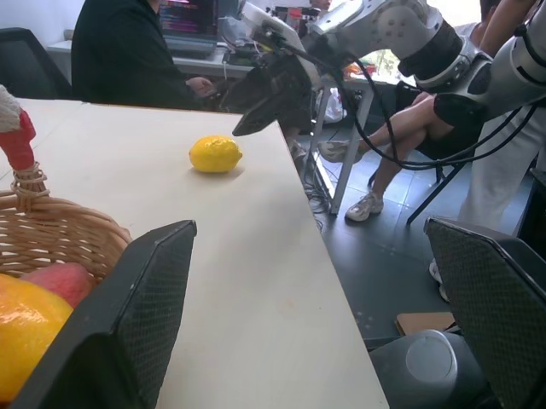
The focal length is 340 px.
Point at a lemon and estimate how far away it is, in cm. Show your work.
Location: (214, 154)
Edge pixels: (188, 154), (241, 154)
Apparent size = 241 - 188 = 53 px
Physical size ≈ 7.4 cm
Distance from the camera = focal length × physical size / apparent size = 340 × 7.4 / 53 = 47.5 cm
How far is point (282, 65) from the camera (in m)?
0.335
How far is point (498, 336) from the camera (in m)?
0.069
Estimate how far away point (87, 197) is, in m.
0.404
